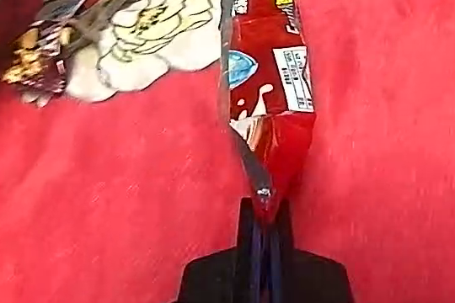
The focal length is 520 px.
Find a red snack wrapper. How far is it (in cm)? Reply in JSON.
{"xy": [264, 61], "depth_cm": 13.6}
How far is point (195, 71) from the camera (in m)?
0.179
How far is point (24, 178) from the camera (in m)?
0.157
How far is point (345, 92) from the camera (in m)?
0.156
